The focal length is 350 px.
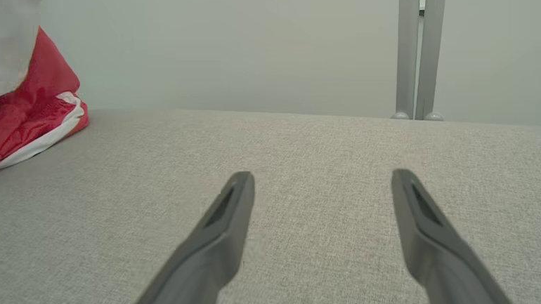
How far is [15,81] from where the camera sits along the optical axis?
0.44 meters

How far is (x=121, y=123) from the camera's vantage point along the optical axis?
1.675 feet

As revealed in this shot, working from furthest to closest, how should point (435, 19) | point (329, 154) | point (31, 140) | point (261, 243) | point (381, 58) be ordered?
point (381, 58), point (435, 19), point (31, 140), point (329, 154), point (261, 243)

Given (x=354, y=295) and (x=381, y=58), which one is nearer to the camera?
(x=354, y=295)

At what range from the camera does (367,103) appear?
0.72 m

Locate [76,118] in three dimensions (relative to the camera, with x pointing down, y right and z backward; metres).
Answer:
(-0.046, -0.264, -0.506)

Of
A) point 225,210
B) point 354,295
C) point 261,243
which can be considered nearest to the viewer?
point 225,210

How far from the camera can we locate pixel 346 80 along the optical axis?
71.2 cm

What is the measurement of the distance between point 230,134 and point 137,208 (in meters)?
0.15

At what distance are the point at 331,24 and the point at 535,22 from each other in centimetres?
35.3

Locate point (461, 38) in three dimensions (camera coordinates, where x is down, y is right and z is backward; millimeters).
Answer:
(-205, 345, -589)

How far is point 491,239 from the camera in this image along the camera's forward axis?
0.22 metres

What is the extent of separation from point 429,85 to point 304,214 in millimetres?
509

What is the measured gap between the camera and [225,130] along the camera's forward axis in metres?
0.44

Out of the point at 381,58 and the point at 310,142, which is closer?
the point at 310,142

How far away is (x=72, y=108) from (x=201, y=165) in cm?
27.2

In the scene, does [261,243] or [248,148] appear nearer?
[261,243]

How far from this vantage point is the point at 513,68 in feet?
1.89

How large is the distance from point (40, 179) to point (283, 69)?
1.631 ft

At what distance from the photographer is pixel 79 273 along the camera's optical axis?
10.48 inches

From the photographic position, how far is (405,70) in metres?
0.66

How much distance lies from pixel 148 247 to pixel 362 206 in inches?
6.63

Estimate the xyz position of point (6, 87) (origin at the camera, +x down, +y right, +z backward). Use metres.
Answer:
(-0.075, -0.304, -0.429)
